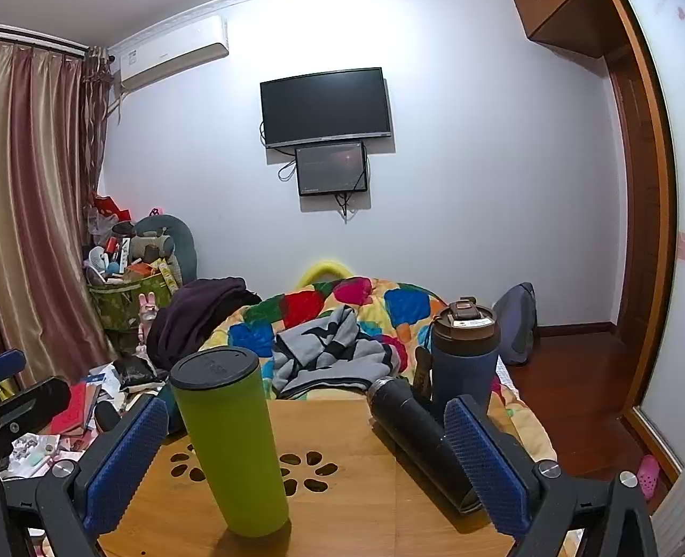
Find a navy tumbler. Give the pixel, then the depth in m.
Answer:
(464, 363), 0.330 m

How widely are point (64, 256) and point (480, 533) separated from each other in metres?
2.250

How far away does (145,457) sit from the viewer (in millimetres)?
80

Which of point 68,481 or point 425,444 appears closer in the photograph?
point 68,481

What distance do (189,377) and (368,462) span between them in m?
0.245

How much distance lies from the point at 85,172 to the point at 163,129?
670mm

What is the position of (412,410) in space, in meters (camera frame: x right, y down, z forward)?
(0.081, 0.144, 0.338)

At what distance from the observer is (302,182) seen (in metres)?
1.884

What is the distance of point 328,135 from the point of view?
180.6 centimetres

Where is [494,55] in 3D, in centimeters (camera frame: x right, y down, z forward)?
(103.9, -146.8, 162.6)

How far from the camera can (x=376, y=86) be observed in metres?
1.711

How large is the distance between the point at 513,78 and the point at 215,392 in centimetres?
236.4

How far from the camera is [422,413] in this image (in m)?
0.331

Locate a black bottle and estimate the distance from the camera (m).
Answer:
(423, 446), 0.294 m

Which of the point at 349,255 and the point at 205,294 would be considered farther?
the point at 349,255

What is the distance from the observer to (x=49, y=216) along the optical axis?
1.368 metres

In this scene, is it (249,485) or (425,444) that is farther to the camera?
(425,444)

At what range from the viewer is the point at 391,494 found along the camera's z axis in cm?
28.2

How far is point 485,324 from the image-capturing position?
0.319 m
